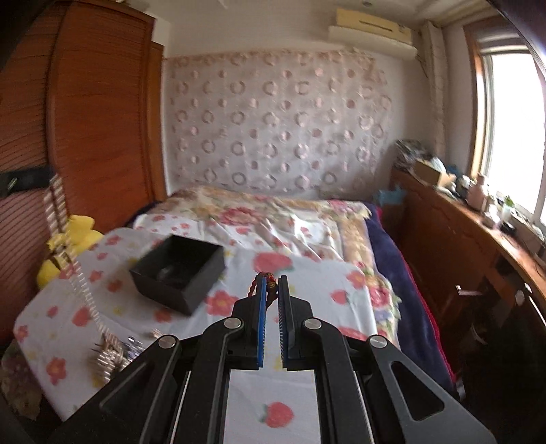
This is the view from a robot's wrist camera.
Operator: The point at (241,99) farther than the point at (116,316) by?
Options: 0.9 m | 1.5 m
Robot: 1.5 m
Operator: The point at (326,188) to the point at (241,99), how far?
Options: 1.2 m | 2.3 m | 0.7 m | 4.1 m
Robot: 1.2 m
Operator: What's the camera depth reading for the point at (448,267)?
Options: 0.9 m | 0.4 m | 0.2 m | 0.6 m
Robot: 0.9 m
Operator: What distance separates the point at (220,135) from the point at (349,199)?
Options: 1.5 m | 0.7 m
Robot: 1.5 m
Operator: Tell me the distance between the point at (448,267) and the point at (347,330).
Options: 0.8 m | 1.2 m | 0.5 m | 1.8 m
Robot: 1.2 m
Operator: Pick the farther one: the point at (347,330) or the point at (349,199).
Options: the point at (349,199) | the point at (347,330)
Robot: the point at (349,199)
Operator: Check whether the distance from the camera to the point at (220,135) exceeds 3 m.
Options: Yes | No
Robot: No
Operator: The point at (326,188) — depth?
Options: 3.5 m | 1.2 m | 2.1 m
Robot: 2.1 m
